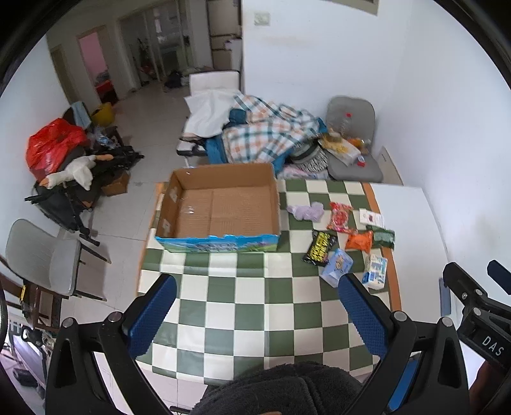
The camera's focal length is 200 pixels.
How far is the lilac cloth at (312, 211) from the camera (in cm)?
65.2
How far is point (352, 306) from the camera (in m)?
0.092
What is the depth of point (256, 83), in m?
1.078
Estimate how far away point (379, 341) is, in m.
0.061
